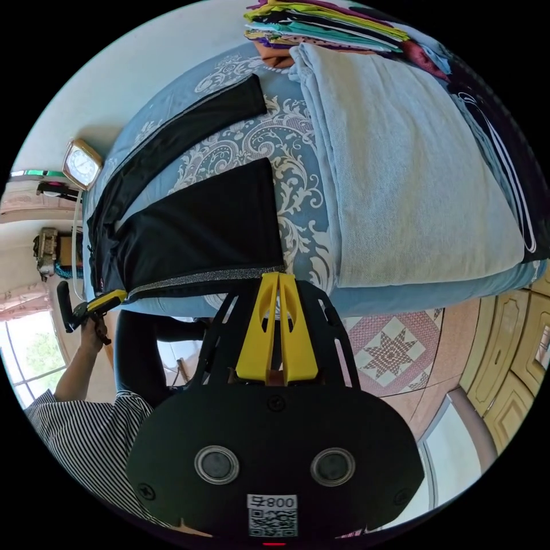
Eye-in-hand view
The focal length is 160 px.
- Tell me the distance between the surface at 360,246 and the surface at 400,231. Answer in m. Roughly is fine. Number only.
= 0.05
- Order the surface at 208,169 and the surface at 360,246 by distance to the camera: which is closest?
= surface at 360,246
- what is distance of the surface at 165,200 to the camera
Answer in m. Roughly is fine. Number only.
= 0.25
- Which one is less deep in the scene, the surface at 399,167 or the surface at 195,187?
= surface at 399,167
